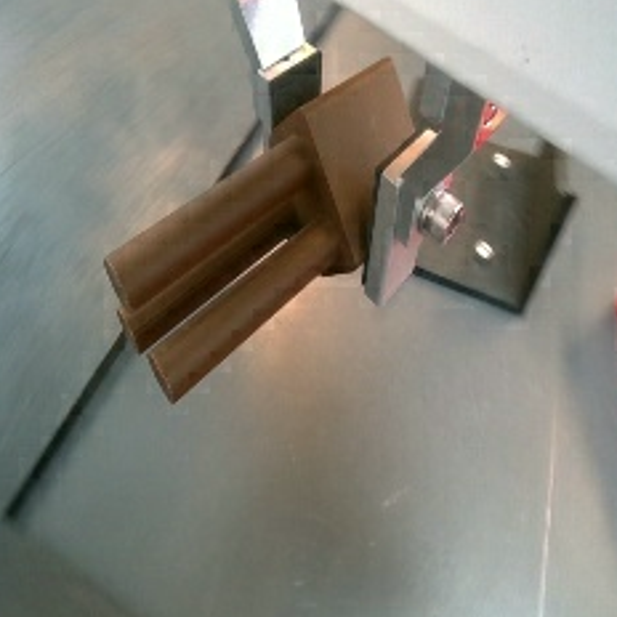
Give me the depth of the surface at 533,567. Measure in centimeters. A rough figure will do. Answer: 20 cm.
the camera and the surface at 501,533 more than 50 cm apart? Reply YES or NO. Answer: NO.
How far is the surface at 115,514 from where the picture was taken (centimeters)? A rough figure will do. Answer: 21 cm.
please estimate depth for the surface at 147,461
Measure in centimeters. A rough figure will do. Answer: 23 cm.
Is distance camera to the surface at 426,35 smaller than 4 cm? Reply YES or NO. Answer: NO.
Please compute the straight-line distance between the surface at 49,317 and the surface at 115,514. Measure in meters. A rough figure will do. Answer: 0.09 m.
